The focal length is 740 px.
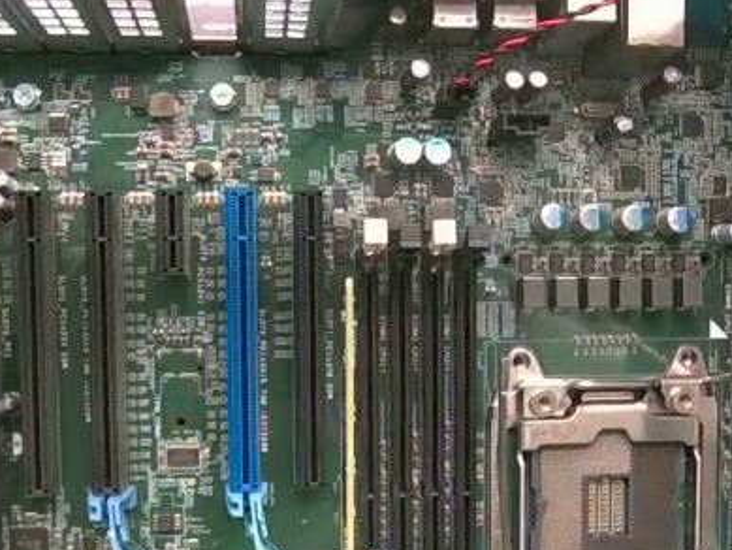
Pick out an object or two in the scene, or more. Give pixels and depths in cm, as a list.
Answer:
- green motherboard (149, 162): 22.8 cm
- empty CPU socket (606, 492): 24.2 cm

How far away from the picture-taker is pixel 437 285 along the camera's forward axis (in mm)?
235

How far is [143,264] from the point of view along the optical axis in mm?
226

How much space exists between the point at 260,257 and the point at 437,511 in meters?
0.098

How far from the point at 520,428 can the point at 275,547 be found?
86 millimetres

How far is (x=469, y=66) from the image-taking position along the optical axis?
241mm

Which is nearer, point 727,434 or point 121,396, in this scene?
point 121,396

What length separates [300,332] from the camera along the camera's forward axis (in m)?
0.224

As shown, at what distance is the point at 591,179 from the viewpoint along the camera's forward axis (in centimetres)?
24.8

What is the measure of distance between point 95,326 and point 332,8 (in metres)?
0.112

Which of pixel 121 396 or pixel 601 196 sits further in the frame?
pixel 601 196

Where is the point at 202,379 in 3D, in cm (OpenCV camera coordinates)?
(-5.1, 3.3, 22.7)

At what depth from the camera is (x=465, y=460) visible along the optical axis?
23.5 centimetres

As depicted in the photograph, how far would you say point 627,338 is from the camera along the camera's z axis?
24.7 centimetres

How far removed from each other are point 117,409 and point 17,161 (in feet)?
0.268

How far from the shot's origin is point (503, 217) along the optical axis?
0.243m

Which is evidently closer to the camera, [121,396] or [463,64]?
[121,396]

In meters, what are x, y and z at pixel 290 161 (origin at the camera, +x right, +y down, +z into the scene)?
(-0.024, -0.035, 0.234)
